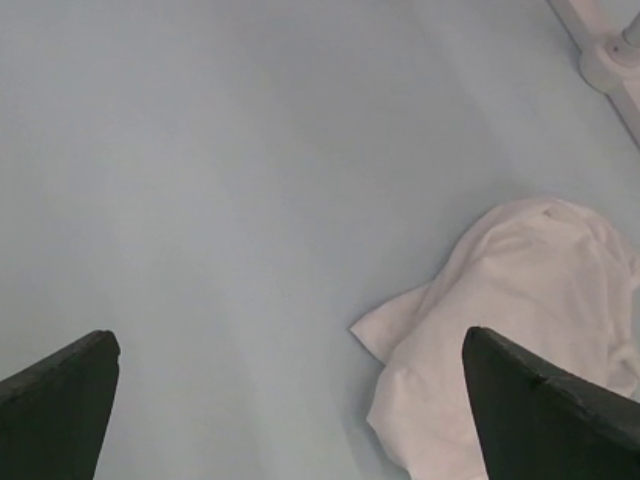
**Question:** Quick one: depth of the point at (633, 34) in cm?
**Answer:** 55.8 cm

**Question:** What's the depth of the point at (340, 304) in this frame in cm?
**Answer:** 43.1 cm

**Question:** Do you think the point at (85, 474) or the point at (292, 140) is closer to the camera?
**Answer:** The point at (85, 474)

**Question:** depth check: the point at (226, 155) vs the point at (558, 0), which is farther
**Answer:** The point at (558, 0)

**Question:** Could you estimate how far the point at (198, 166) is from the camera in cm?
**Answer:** 45.8 cm

